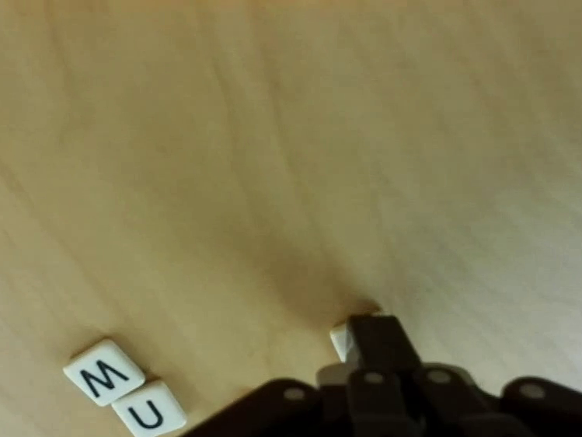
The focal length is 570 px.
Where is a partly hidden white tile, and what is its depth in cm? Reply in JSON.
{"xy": [102, 372], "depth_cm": 17.8}
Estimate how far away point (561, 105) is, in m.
0.14
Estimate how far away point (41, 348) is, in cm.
17.8
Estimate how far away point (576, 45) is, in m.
0.14
